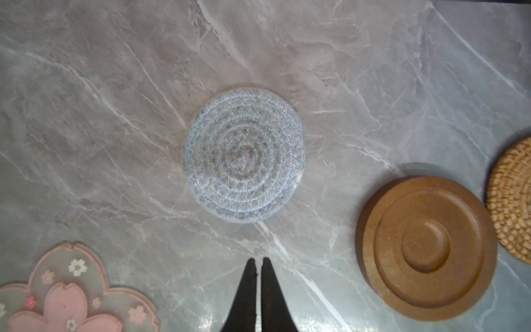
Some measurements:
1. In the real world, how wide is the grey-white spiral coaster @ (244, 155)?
Close to 0.107 m.
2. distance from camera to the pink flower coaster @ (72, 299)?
About 0.158 m.
